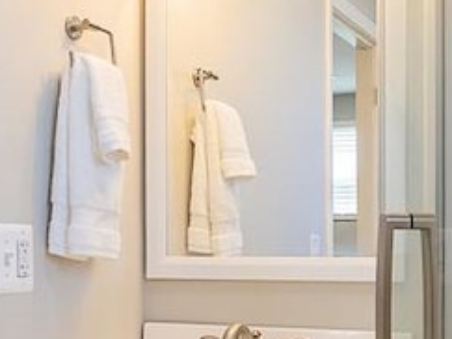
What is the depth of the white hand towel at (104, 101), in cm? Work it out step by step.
Edges: (102, 58), (117, 162)
Actual size ~ 21.3 cm
Apparent size = sqrt((117 - 102)**2 + (162 - 58)**2) = 105 px
Focal length ~ 800 px
Distance = focal length * actual size / apparent size = 800 * 21.3 / 105 = 162.3 cm
